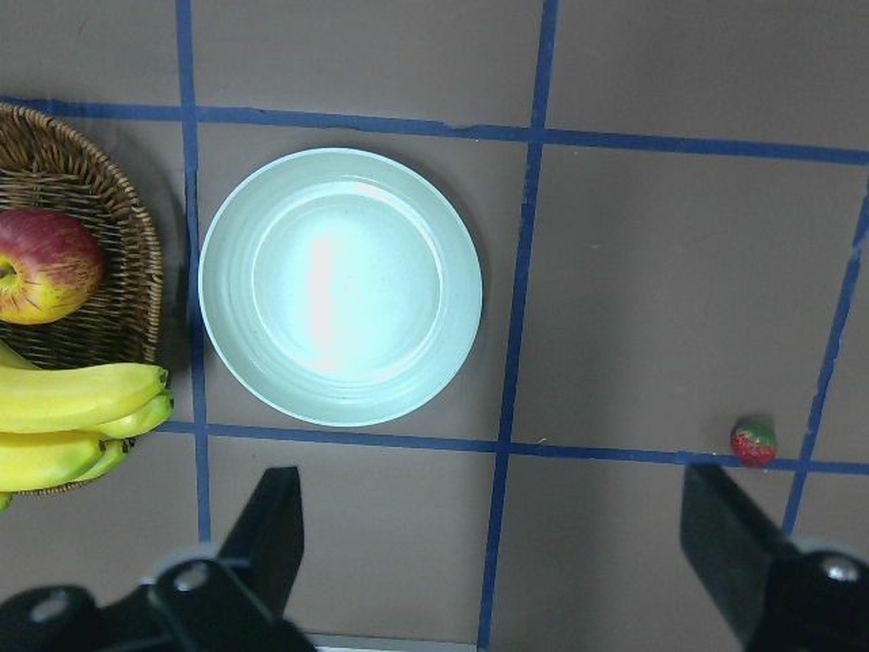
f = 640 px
Input: please estimate depth for the strawberry located at (752, 440)
In millimeters, please. A rough figure will do. Just the number.
Output: 471
Input: What lateral offset do the fingertips have to make up to be aligned with the strawberry located at (752, 440)? In millimeters, please. A rough figure will do.
Output: right 210
Input: Along the approach direction, how far is the plate located at (342, 284) past the fingertips? In millimeters, please. A rough figure will do. Just the number.
Output: 304
Input: alignment move for the plate located at (342, 284)? In millimeters, please. A rough figure will do.
Output: left 92, then up 5
